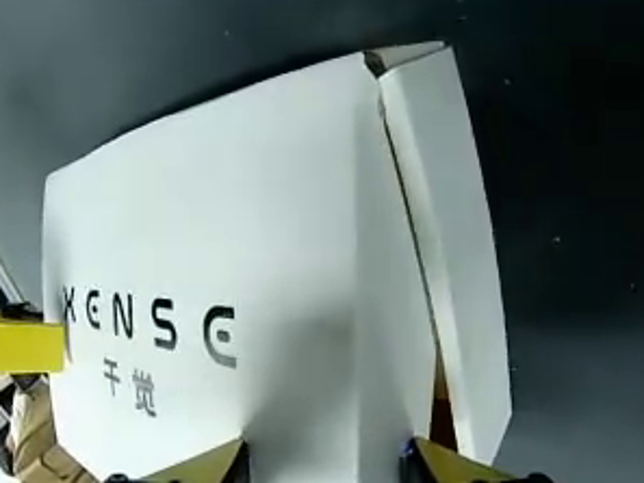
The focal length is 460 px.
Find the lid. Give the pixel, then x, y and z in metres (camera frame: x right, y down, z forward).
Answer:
(265,286), at (-0.014, 0.011, 0.110)

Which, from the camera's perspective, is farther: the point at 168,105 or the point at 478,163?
the point at 168,105

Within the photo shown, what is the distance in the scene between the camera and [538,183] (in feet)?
0.373

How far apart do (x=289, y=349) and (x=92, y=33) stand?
0.609 ft

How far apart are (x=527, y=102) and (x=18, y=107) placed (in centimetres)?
33.5

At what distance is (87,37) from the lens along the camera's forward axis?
191mm

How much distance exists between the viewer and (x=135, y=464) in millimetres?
161

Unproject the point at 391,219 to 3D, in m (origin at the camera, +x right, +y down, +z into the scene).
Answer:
(0.015, -0.005, 0.099)

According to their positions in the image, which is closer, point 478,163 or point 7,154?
point 478,163

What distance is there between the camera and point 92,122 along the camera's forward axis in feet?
0.740

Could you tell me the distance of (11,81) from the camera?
265 millimetres

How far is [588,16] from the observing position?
0.084m

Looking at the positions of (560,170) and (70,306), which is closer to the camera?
(560,170)

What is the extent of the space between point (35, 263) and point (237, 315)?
1.464 ft

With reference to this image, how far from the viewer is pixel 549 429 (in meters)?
0.153

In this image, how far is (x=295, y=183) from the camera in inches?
4.04

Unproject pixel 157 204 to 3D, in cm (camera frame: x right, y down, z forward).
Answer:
(-5.3, -1.3, 14.0)

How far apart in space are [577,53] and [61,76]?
252mm
